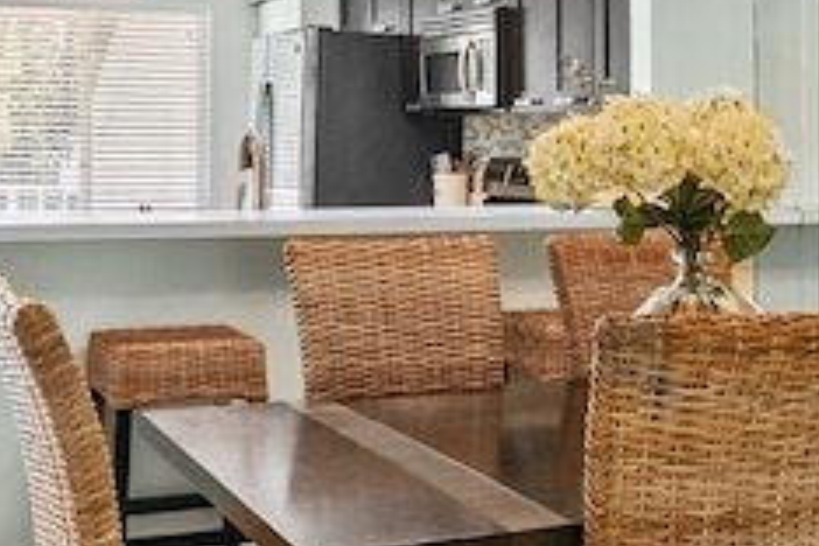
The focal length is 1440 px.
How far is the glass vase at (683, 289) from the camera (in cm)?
239.1
